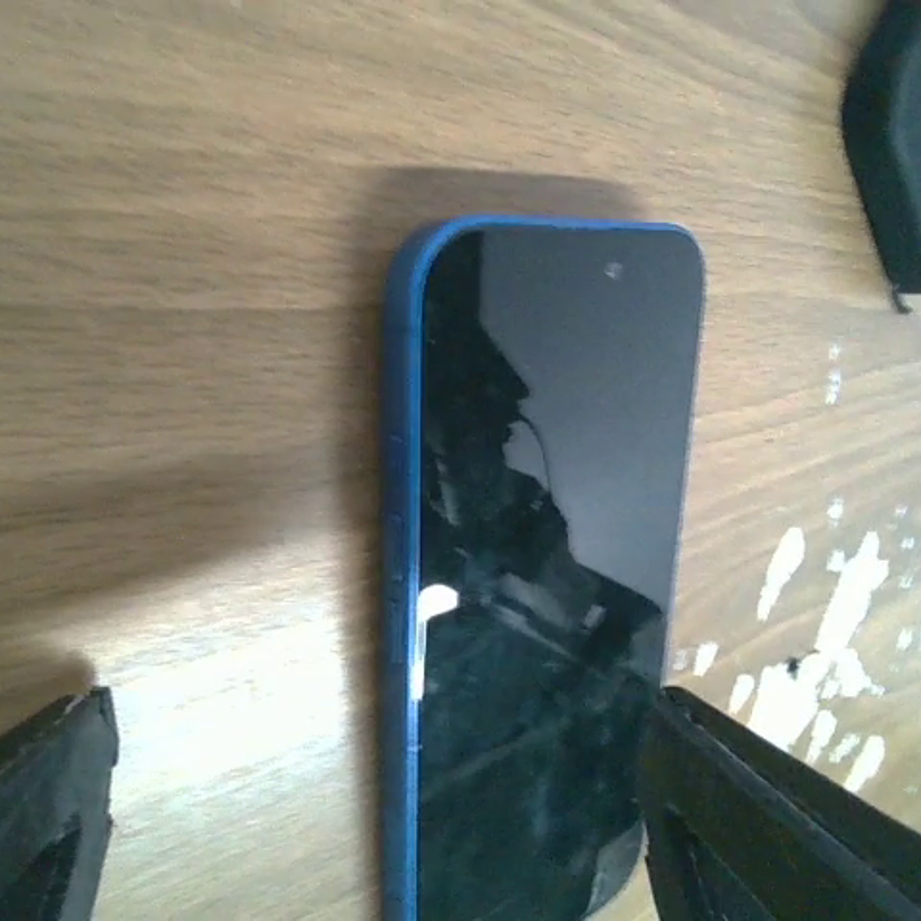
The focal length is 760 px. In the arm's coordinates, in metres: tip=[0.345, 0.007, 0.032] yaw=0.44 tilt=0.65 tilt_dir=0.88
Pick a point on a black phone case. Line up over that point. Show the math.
Black phone case: at (912, 106)
Going straight down, the gripper lands at: (285, 672)
Gap right in the image ≈ 0.167 m
Gap up in the image ≈ 0.101 m
Image right, in the arm's axes = (cos(yaw), sin(yaw)) = (cos(0.44), sin(0.44)) = (0.905, 0.426)
Image up, in the arm's axes = (-sin(yaw), cos(yaw)) = (-0.426, 0.905)
Move = gap right × image right + gap up × image up = 0.167 × (0.905, 0.426) + 0.101 × (-0.426, 0.905) = (0.108, 0.163) m
Goal = tip + move = (0.345, 0.007) + (0.108, 0.163) = (0.453, 0.170) m
Length of the move = √(0.108² + 0.163²) = 0.196 m
Lined up before the move (within 0.02 m)? 0.196 ≥ 0.02, so no
